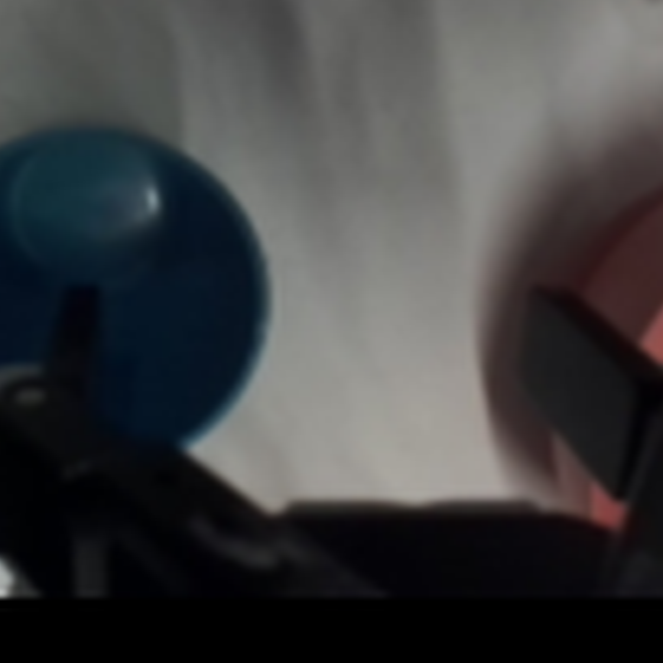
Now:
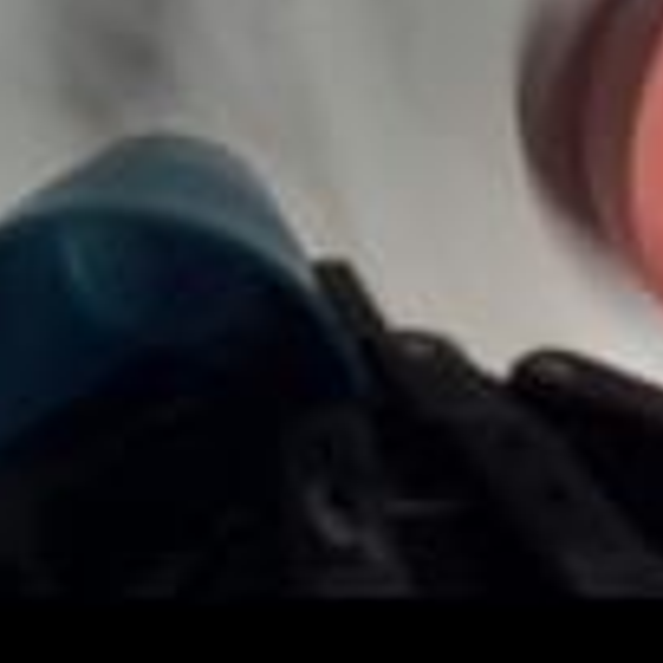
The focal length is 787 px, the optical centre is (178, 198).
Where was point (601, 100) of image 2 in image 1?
hidden
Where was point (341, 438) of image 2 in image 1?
on the gripper
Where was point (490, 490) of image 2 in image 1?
on the gripper
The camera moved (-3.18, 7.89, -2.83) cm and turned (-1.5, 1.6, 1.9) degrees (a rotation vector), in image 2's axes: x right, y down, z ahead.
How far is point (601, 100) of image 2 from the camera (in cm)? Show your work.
Match in image 1: hidden, so can't triangulate
Depth ~ 26.6 cm
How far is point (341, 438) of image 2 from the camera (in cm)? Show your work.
Match in image 1: it moves with the camera, so can't triangulate
Depth ~ 9.3 cm
